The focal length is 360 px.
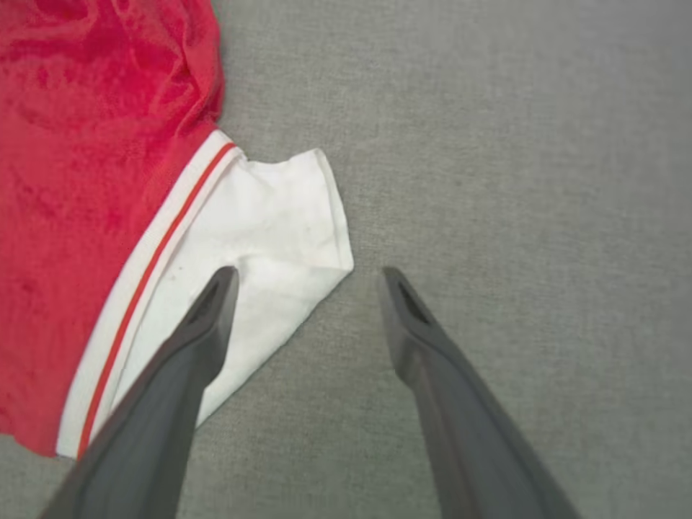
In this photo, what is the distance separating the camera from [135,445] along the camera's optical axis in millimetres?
55

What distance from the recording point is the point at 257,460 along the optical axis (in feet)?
0.479

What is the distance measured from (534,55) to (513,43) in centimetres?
1.5

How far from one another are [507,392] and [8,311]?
231mm

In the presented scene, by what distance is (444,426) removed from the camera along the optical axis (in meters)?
0.068

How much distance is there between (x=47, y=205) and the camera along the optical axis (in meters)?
0.153

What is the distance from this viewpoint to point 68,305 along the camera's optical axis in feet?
0.475

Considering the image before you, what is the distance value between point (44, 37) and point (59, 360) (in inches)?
6.88

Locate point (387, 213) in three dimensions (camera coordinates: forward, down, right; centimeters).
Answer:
(17.8, -2.3, 2.0)

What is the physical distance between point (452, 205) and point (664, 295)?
11.5 cm

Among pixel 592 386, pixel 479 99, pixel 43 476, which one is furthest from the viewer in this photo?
pixel 479 99

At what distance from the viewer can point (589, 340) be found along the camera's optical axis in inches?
6.98

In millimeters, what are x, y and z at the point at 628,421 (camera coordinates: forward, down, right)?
(172, 74, 129)

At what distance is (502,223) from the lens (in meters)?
0.186

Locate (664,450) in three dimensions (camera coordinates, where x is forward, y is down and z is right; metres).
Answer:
(0.172, 0.088, 0.146)

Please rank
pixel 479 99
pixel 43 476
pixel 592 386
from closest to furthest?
1. pixel 43 476
2. pixel 592 386
3. pixel 479 99

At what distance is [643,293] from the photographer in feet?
0.615

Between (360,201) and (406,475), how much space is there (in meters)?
0.125

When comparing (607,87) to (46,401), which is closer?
(46,401)

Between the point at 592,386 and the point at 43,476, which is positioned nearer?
the point at 43,476

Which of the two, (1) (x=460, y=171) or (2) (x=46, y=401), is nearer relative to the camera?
(2) (x=46, y=401)

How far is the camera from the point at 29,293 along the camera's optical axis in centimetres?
14.3

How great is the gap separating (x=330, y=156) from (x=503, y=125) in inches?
3.92
